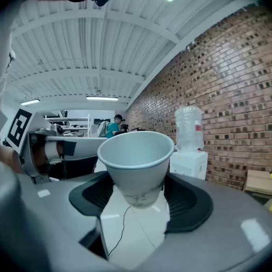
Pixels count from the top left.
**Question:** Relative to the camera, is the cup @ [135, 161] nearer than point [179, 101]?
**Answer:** yes

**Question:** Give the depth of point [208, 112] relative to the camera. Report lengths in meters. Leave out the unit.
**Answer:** 0.688

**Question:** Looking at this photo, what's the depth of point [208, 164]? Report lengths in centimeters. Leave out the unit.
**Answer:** 69.9

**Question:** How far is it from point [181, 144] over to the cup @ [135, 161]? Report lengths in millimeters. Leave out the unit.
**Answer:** 748

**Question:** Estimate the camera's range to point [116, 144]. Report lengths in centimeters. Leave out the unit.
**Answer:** 9.6

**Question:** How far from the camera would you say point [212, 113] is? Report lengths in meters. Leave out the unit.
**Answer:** 0.649

